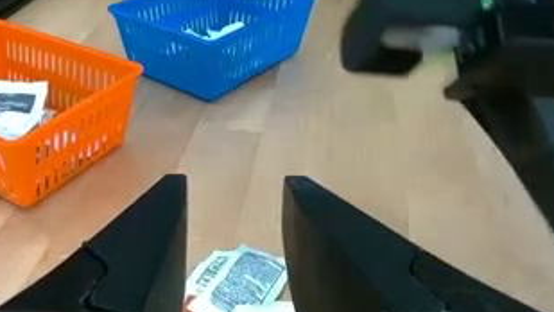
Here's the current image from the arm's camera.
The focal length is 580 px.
- distance camera to the point at (420,189) (inches): 14.7
- the point at (194,309) z-depth (inches): 10.6
- foreground pick, the point at (377,110) vs the point at (370,178): point at (370,178)
- the point at (343,76) camera distance (inches): 19.7
- the point at (268,237) camera range (inches): 12.8
- the point at (490,169) depth from viewpoint (inches): 15.7
